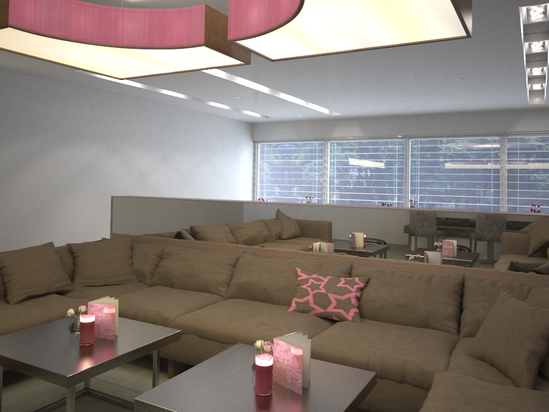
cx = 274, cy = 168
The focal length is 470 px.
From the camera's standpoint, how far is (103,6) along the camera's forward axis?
8.57 feet

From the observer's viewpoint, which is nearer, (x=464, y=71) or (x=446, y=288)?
(x=446, y=288)

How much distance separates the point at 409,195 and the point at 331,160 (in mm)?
1777

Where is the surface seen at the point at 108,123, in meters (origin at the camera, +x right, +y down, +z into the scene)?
(-2.59, -0.71, 7.36)

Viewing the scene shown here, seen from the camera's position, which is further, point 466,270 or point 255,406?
point 466,270

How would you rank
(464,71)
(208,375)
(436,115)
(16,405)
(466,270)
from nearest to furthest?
(208,375) → (16,405) → (466,270) → (464,71) → (436,115)

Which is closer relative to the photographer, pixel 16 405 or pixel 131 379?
pixel 16 405

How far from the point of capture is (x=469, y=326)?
2.40 m

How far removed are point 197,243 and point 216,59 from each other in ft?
4.93

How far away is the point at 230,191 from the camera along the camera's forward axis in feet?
33.8

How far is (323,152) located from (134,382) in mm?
8061

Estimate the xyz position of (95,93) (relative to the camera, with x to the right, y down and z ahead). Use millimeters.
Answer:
(-2705, -1139, 7148)

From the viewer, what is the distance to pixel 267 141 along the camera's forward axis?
1100 cm

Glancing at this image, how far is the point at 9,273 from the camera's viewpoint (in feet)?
9.66

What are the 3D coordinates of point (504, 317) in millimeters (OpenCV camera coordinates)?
(986, 640, 2035)

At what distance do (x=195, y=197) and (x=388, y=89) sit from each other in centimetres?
438

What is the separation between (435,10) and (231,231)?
2161 millimetres

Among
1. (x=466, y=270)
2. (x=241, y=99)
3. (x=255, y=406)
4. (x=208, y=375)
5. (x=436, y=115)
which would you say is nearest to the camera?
(x=255, y=406)

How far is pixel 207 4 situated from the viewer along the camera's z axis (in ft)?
11.8

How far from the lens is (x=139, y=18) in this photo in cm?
265

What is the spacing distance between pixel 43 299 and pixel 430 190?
25.4 ft

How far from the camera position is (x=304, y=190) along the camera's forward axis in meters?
10.6

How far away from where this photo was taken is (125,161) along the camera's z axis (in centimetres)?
768
